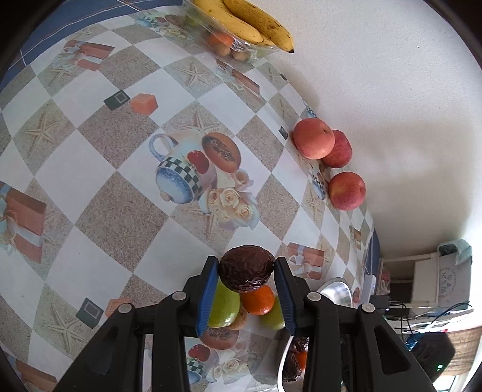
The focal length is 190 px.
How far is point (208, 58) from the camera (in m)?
0.20
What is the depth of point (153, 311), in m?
0.07
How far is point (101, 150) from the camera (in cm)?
12.3
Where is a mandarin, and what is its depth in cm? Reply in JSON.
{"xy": [258, 300], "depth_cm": 17.8}
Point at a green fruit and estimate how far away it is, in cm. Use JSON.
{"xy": [224, 307], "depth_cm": 14.1}
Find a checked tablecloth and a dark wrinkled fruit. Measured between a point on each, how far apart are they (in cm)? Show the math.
Checked tablecloth: pixel (127, 208), depth ~ 13.6 cm
Dark wrinkled fruit: pixel (246, 268), depth ~ 10.9 cm
Gap in the image plane ~ 10.8 cm
Depth gap = 13.6 - 10.9 = 2.7 cm
Straight-line distance = sqrt(gap in the image plane**2 + depth gap**2) = sqrt(10.8**2 + 2.7**2) = 11.1 cm
